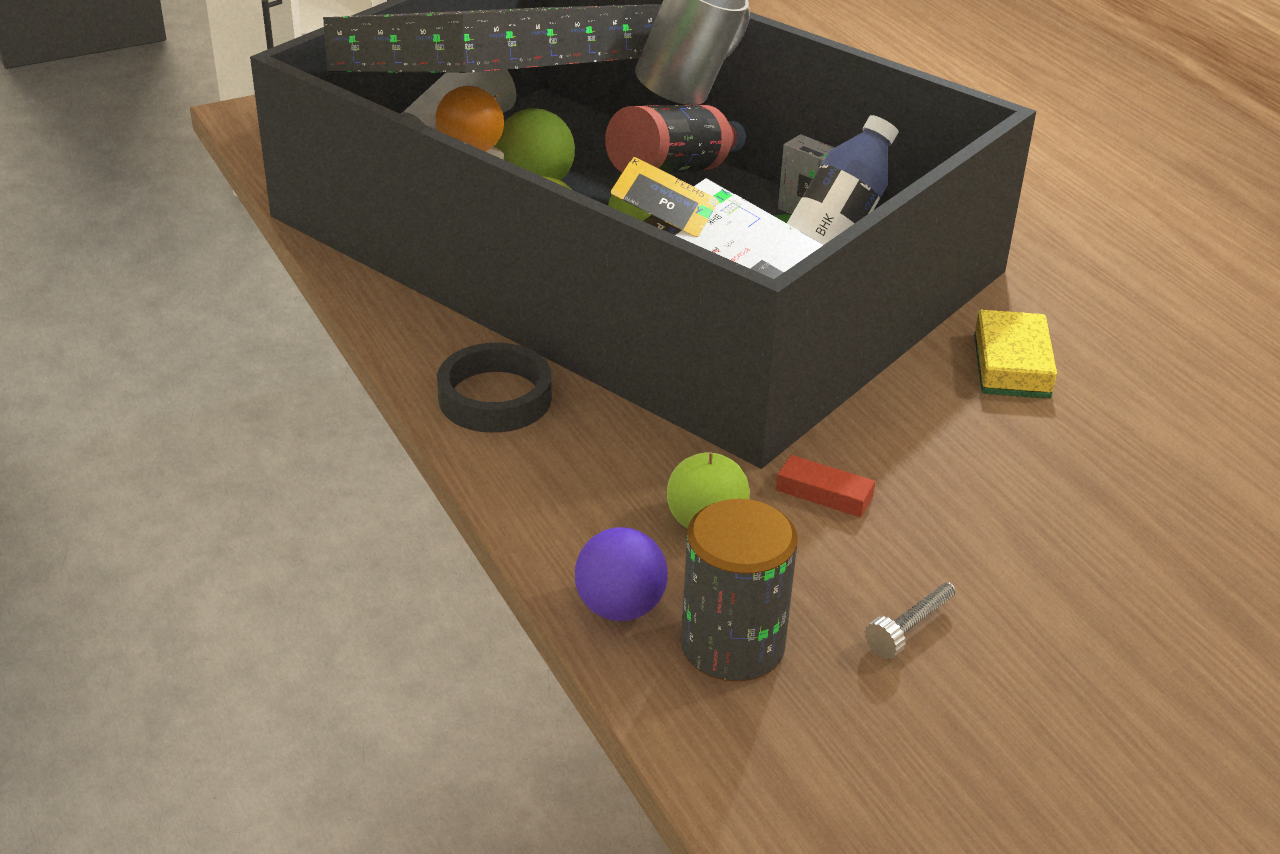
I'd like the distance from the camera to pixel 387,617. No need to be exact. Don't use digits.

Two hundred nineteen centimetres

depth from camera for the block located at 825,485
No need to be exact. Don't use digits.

One hundred twenty-seven centimetres

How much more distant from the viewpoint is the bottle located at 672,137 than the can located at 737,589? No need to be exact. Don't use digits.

Forty-three centimetres

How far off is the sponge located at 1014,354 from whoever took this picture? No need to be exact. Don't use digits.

One hundred forty centimetres

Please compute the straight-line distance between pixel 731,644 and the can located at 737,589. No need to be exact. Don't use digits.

Five centimetres

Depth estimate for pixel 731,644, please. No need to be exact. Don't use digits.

One hundred ten centimetres

